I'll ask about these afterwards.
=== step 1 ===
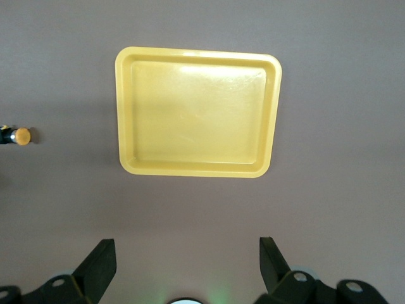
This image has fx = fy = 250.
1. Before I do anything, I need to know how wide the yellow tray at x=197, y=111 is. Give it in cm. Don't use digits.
thirty-three centimetres
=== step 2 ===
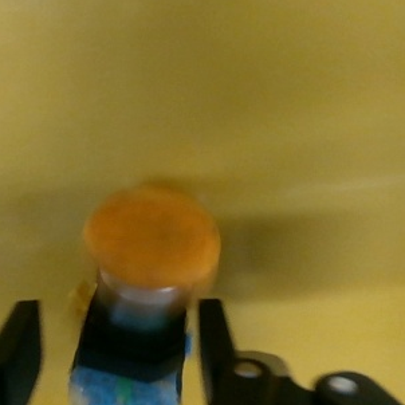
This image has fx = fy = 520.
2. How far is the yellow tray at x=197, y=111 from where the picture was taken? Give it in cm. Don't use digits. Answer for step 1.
fifty-four centimetres
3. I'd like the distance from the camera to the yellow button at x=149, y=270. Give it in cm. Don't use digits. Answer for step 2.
fourteen centimetres
